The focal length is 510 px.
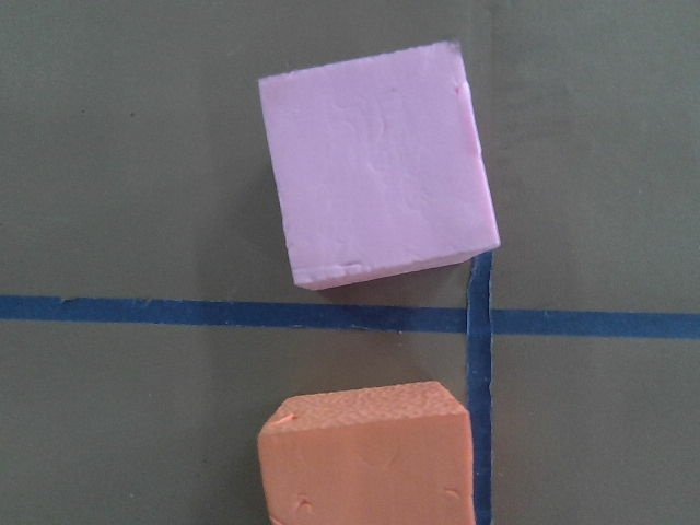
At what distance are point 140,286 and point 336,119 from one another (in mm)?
110

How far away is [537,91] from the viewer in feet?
0.68

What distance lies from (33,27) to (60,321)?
125mm

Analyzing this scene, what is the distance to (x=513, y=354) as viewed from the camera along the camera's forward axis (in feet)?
0.65

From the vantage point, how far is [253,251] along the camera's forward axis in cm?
20.5

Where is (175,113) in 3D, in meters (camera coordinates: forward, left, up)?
(0.210, 0.072, 0.063)

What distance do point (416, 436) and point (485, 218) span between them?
0.06m

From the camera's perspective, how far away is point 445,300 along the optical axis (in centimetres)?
20.2

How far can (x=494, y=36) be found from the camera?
21.0 centimetres

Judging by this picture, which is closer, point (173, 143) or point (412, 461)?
point (412, 461)

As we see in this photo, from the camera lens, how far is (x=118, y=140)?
21.0 centimetres

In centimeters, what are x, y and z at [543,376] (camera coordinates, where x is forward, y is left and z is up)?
(19.8, -7.5, -4.3)

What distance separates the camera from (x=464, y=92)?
14.8cm

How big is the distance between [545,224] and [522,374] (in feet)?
0.20

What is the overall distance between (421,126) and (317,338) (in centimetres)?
9.4

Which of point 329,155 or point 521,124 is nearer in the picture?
point 329,155

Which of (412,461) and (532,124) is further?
(532,124)

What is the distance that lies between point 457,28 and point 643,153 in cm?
9.1

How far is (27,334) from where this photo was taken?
0.20m

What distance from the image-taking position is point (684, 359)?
198 millimetres

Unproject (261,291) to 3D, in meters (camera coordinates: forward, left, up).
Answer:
(0.203, 0.035, -0.010)
